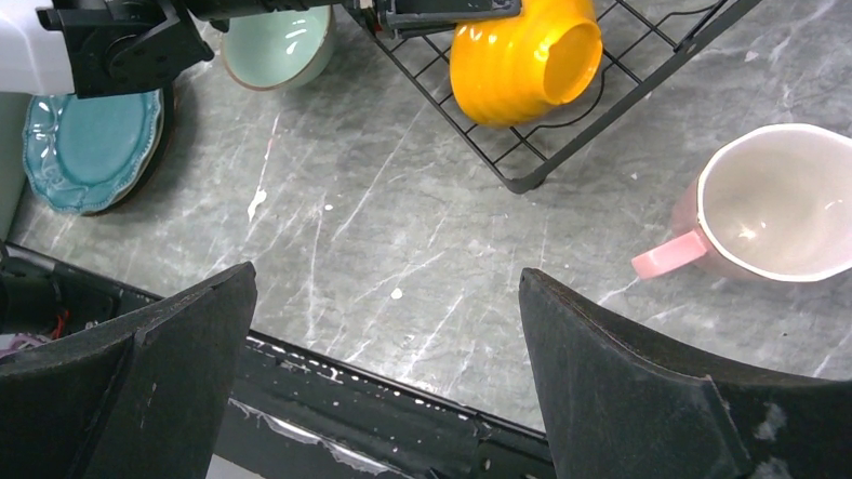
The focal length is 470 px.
Would it be wrong to say the gripper is to the left of the pink mug in the wrist camera image? No
Which half of the photo should I crop off to remove the pale green bowl located at (277,43), left or right? Left
If the gripper moved right, as seen from its wrist camera, would that carry it toward the pink mug? Yes
